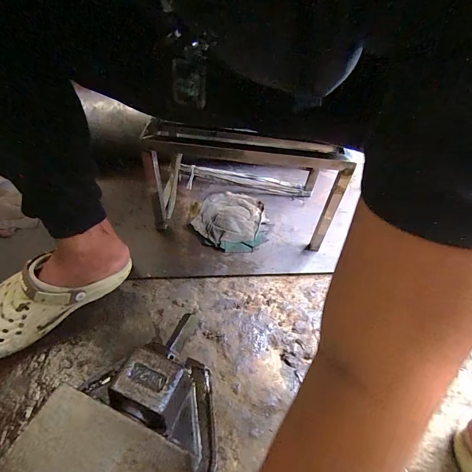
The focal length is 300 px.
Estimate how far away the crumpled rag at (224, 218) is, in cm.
67.5
